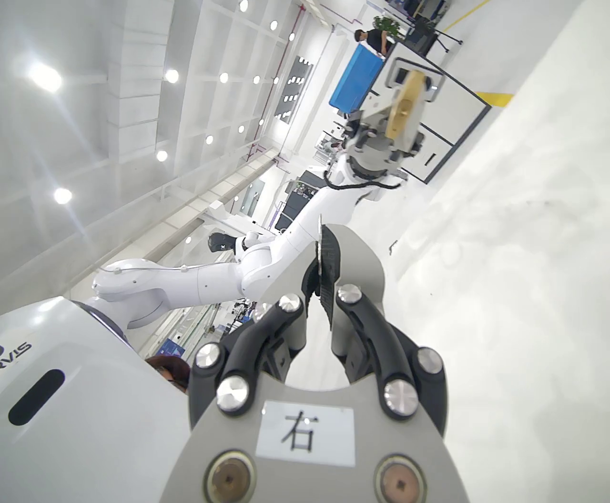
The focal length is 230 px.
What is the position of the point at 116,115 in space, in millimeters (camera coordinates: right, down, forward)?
(-2554, -1693, 2814)

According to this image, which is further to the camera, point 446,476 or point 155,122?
point 155,122

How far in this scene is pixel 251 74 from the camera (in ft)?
15.74

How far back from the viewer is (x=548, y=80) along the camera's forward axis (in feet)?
0.97

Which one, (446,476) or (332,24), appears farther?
(332,24)

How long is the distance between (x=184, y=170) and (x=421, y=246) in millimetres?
5055

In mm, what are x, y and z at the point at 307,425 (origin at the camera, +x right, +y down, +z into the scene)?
(0, 43, 52)

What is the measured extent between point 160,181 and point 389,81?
190.21 inches

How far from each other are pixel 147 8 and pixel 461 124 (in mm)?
3769

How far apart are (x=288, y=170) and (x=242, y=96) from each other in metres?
1.97

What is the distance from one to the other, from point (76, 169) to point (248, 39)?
378.8cm

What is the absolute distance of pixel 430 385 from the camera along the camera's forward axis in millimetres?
63

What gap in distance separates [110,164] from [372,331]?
4312 millimetres

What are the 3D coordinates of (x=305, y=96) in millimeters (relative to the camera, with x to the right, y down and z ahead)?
(-48, -3703, 5681)

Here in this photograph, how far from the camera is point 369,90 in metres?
1.70

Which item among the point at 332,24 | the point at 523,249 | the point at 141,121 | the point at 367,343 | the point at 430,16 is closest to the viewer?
the point at 367,343

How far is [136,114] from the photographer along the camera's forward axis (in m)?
3.04

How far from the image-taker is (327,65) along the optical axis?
5.42m

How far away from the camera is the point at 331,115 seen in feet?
18.80

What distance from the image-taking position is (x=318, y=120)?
228.83 inches

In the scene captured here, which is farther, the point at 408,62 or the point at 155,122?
the point at 155,122

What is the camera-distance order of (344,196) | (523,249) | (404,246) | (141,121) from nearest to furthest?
(523,249)
(344,196)
(404,246)
(141,121)

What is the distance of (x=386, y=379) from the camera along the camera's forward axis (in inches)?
2.40
